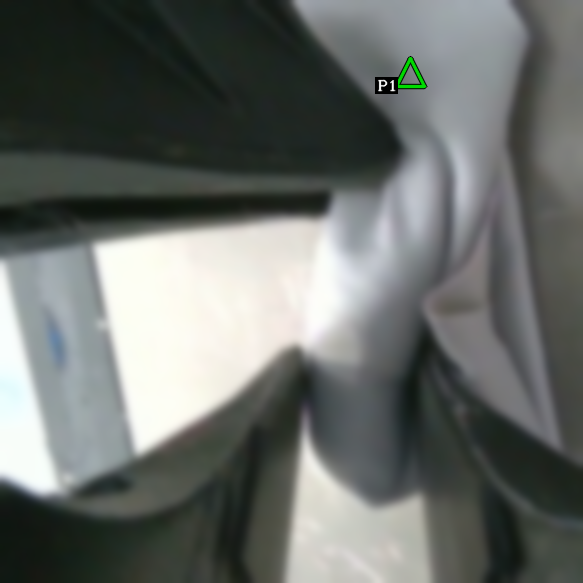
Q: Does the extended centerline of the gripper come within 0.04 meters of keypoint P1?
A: No.
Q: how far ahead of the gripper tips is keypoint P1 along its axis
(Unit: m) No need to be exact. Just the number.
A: 0.03
